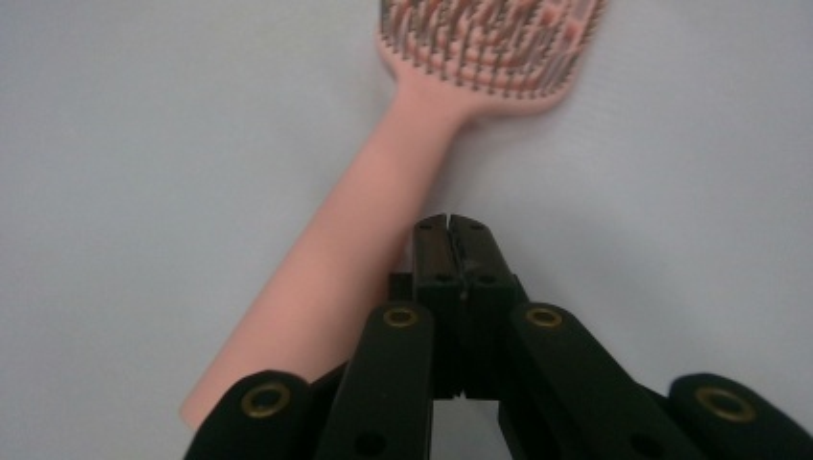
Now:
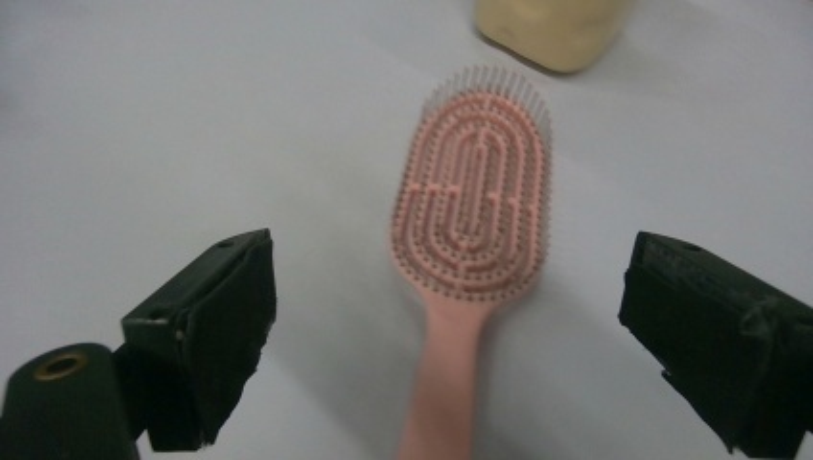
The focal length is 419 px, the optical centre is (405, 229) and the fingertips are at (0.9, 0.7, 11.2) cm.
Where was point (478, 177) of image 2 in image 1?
out of view
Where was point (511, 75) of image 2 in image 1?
out of view
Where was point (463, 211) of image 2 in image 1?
[482, 3]
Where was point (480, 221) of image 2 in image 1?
[502, 16]
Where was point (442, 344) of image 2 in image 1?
[406, 118]
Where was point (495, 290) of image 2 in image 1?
[497, 87]
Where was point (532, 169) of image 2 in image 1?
out of view
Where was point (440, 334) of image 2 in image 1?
[406, 108]
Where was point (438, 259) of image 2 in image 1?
[431, 39]
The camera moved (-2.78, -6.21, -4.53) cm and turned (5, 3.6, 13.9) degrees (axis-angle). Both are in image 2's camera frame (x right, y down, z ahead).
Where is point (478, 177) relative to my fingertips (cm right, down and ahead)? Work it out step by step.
In image 1: out of view, so can't triangulate
Estimated depth ≈ 21.0 cm
Right of the camera = (x - centre x) · depth / focal length = (478 - 405) · 21.0 / 419 = 3.7 cm
Down from the camera = (y - centre y) · depth / focal length = (177 - 229) · 21.0 / 419 = -2.6 cm
Offset = (right, down, depth) - fingertips = (3.7, -2.6, 21.0) - (0.9, 0.7, 11.2) = (2.8, -3.3, 9.8) cm
Would the fingertips close on that exact spot? no
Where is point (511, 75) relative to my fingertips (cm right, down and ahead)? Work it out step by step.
In image 1: out of view, so can't triangulate
Estimated depth ≈ 25.6 cm
Right of the camera = (x - centre x) · depth / focal length = (511 - 405) · 25.6 / 419 = 6.5 cm
Down from the camera = (y - centre y) · depth / focal length = (75 - 229) · 25.6 / 419 = -9.4 cm
Offset = (right, down, depth) - fingertips = (6.5, -9.4, 25.6) - (0.9, 0.7, 11.2) = (5.6, -10.1, 14.4) cm
Would the fingertips close on that exact spot? no
